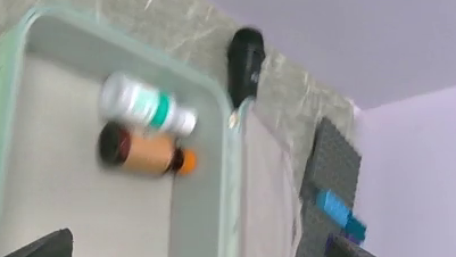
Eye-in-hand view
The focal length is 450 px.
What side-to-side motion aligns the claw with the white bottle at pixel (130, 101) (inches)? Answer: left by 3in
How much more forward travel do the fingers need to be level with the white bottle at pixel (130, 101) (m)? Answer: about 0.25m
